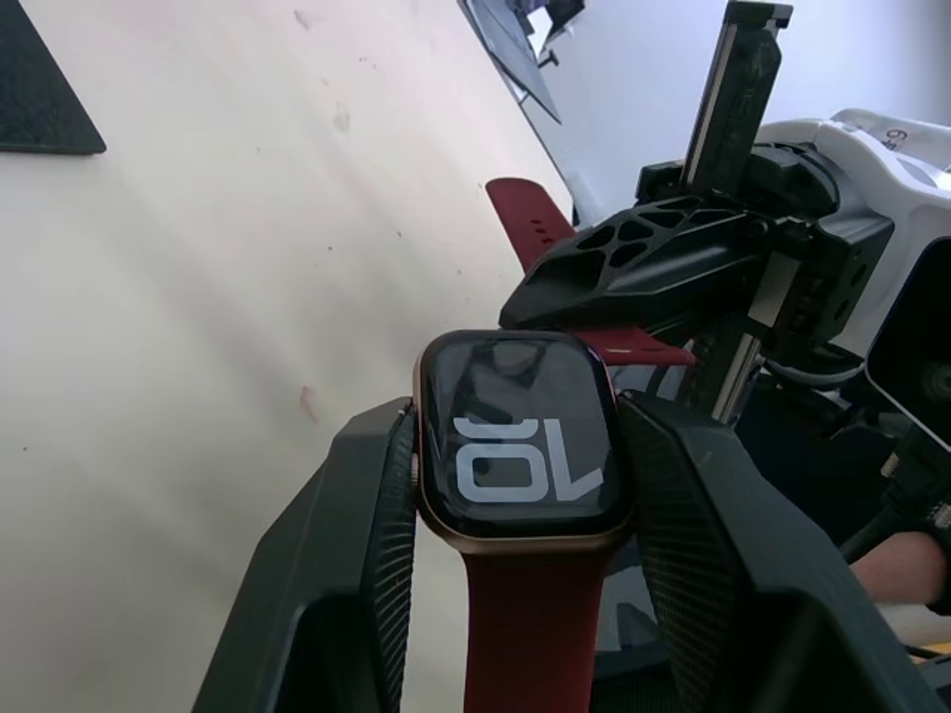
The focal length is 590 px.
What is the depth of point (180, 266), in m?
0.138
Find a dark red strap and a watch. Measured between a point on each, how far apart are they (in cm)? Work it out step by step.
Dark red strap: at (532, 605), depth: about 8.7 cm
Watch: at (523, 479), depth: about 8.8 cm
Gap in the image plane: about 1.9 cm
Depth gap = 8.8 - 8.7 = 0.1 cm
Distance = sqrt(gap in the image plane^2 + depth gap^2) = sqrt(1.9^2 + 0.1^2) = 1.9 cm
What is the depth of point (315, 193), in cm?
20.5
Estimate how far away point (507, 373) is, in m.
0.100
